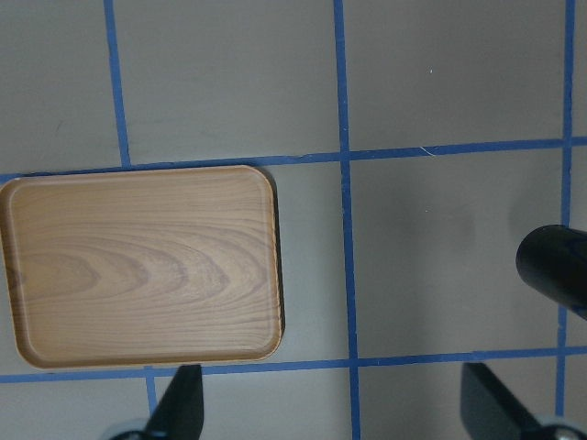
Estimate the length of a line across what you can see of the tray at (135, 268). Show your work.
Physical size ≈ 31.0 cm
Opposite edges: (8, 275), (277, 261)
Apparent size = √((277 − 8)² + (275 − 261)²) = 269 px
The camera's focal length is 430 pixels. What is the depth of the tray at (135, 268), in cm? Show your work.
Depth = focal length × physical size ÷ apparent size = 430 × 31.0 ÷ 269 = 49.6 cm
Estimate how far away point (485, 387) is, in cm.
12.9
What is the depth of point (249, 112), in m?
0.465
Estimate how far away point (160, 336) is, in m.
0.499
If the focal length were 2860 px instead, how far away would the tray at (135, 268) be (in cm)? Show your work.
Depth = focal length × physical size ÷ apparent size = 2860 × 31.0 ÷ 269 = 329.6 cm
